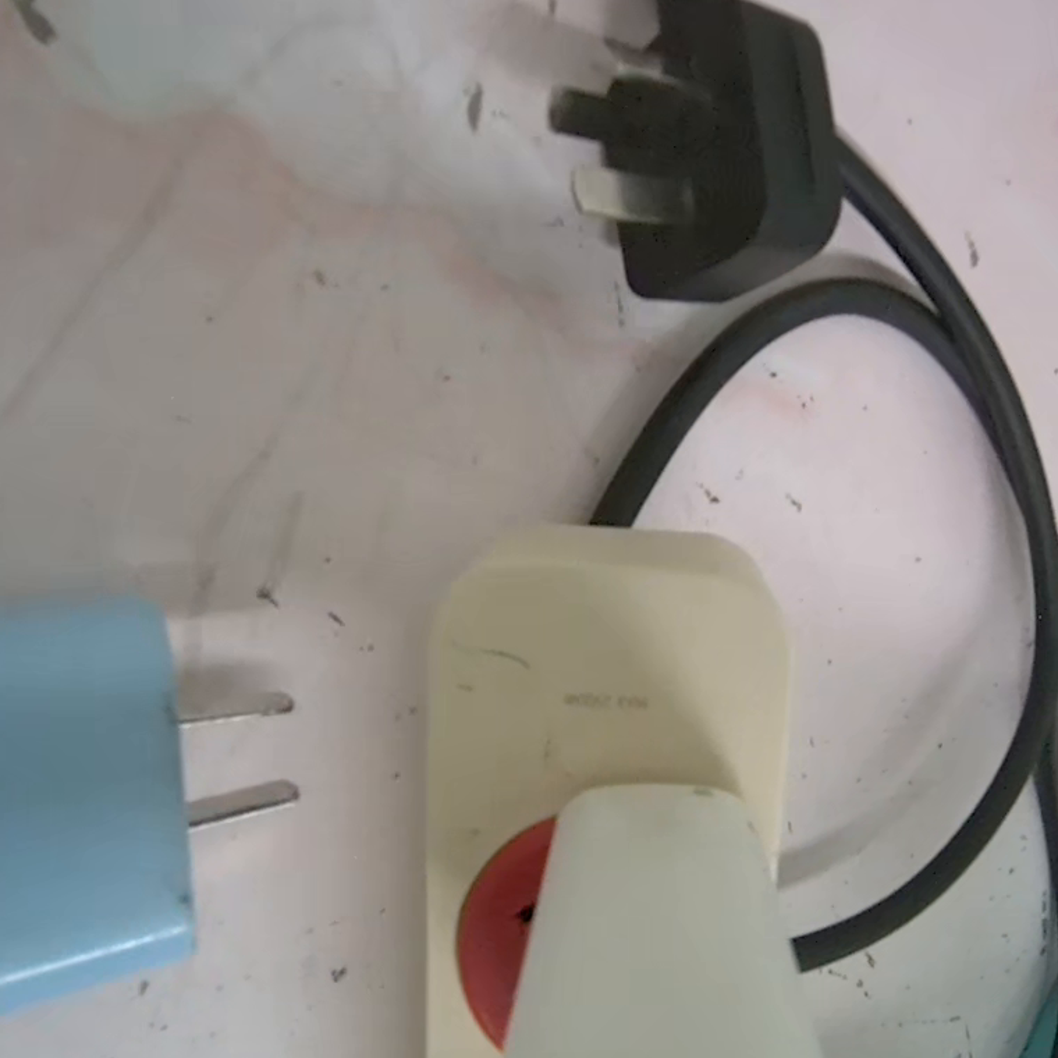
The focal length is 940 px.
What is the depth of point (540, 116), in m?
0.146
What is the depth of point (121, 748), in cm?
10.1
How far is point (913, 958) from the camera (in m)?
0.237
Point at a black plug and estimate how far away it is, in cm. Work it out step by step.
Location: (716, 188)
Edge pixels: (572, 191), (815, 34)
Span in pixels = sqrt((815 - 572)^2 + (191 - 34)^2) = 289 px
Real span: about 4.1 cm
Depth = focal length * real span / span in pixels = 940 * 4.1 / 289 = 13.3 cm
